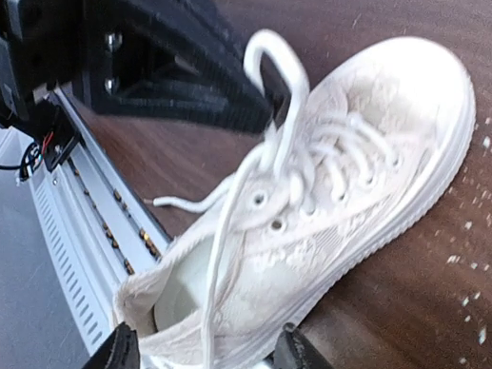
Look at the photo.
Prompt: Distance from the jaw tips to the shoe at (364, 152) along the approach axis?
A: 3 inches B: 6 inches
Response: A

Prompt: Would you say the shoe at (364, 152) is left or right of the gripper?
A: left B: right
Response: B

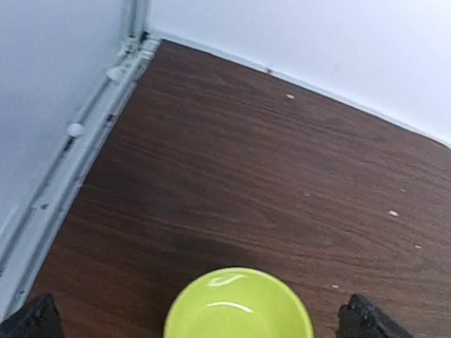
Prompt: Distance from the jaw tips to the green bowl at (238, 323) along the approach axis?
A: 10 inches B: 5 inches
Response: B

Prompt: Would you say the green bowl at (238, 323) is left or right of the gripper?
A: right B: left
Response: A

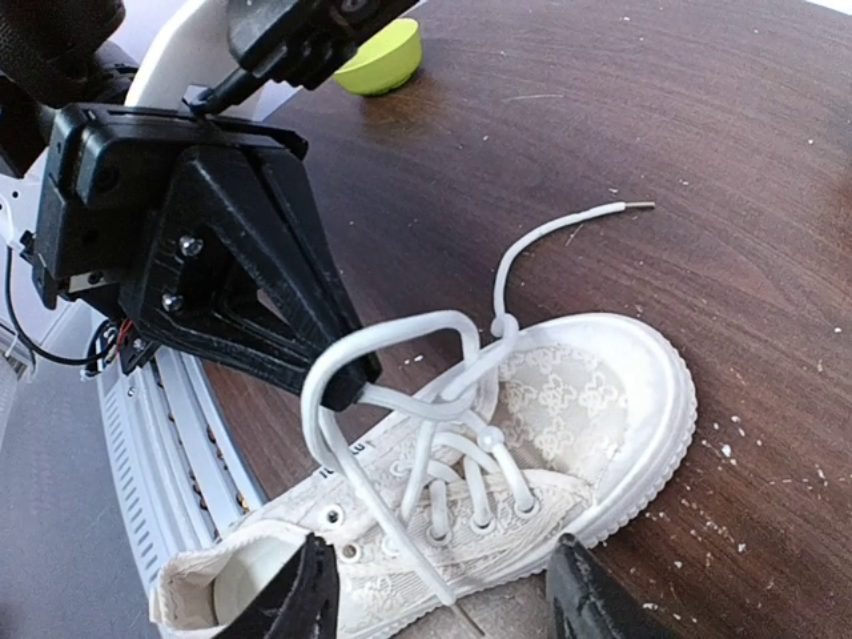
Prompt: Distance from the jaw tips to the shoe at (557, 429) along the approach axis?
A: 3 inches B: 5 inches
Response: A

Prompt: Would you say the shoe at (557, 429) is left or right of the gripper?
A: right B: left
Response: A

